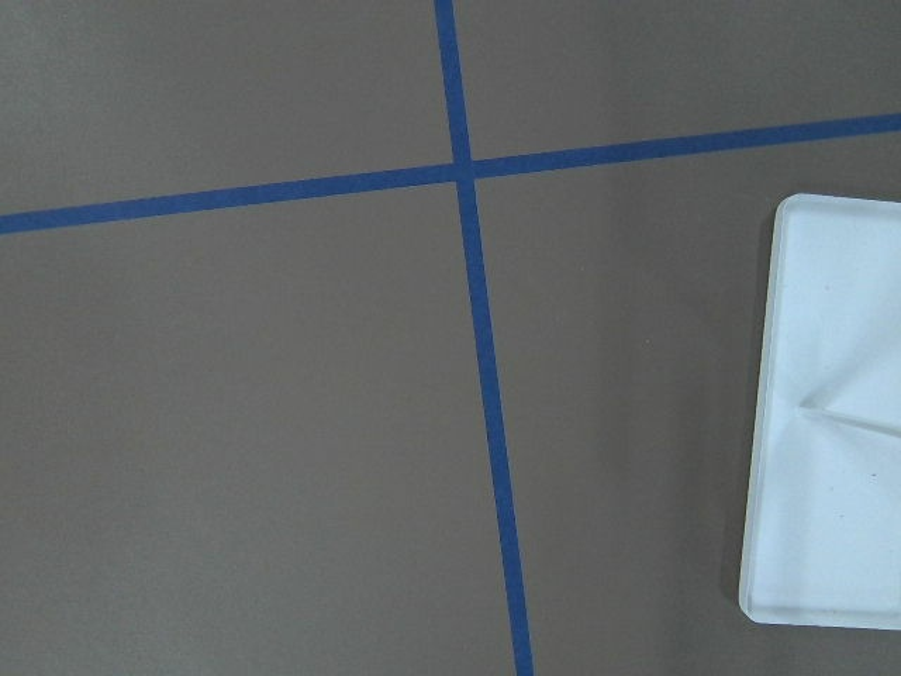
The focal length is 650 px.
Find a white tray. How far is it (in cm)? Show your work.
Pixel: (821, 556)
Opposite edges: (820, 196), (820, 624)
Span in the image = 624 - 196 = 428 px
True span: about 24.4 cm
Depth = focal length * true span / span in the image = 650 * 24.4 / 428 = 37.1 cm
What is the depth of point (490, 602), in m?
0.371
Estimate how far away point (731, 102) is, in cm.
36.4
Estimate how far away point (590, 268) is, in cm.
36.5
